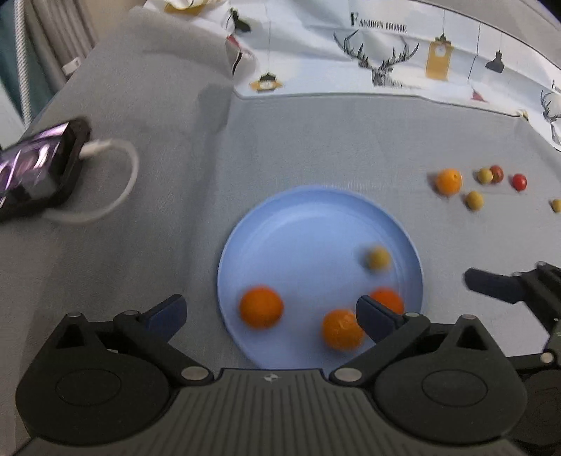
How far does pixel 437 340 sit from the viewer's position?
0.254ft

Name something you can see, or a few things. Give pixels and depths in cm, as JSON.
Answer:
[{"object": "cloth", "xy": [175, 245], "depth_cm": 21.2}, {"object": "blue plate", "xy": [315, 218], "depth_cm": 27.3}, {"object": "mandarin", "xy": [341, 333], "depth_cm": 19.7}]

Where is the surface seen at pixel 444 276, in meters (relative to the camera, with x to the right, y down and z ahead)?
(0.193, 0.048, 0.248)

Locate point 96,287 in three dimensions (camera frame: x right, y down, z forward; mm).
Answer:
(-115, 34, 139)

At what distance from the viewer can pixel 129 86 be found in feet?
0.629

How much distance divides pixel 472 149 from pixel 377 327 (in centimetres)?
41.7

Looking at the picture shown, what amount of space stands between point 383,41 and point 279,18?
212 millimetres

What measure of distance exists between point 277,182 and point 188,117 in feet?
0.427

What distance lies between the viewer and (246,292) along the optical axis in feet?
0.710

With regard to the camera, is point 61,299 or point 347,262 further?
point 347,262

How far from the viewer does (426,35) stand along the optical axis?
0.352m

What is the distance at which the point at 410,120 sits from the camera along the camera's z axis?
0.366 meters

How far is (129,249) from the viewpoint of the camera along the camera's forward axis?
6.69 inches

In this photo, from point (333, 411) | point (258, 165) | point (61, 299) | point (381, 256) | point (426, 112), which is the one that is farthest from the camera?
point (426, 112)

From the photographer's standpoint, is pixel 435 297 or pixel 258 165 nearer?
pixel 435 297

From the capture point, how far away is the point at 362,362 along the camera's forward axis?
6.5cm

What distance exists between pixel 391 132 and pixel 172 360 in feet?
1.336

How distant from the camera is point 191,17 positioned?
272 mm
